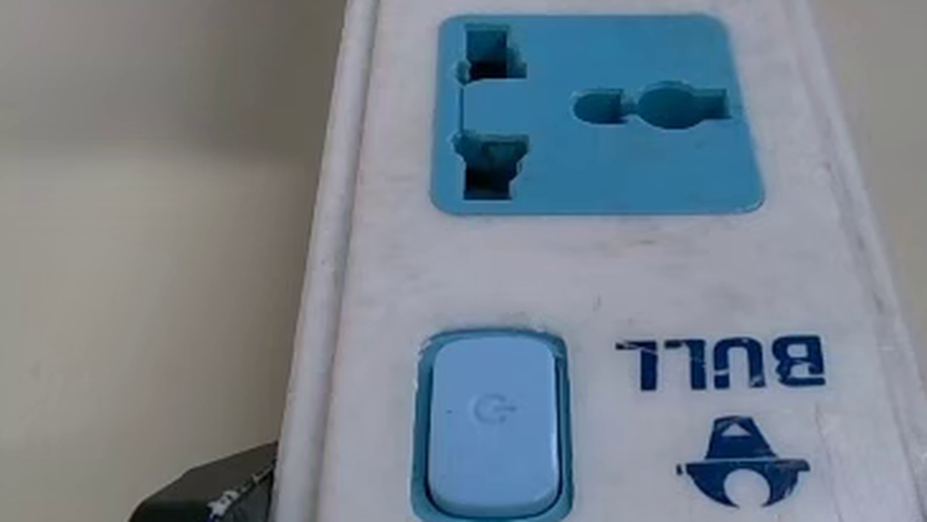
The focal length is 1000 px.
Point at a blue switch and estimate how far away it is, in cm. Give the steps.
Pixel: (495, 426)
Edges: (416, 428), (568, 428)
Apparent size = 568 − 416 = 152 px
Actual size ≈ 1.2 cm
Depth = focal length × actual size / apparent size = 1000 × 1.2 / 152 = 7.9 cm
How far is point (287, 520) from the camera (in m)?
0.08
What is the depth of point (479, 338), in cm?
8.6
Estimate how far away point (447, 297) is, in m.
0.09
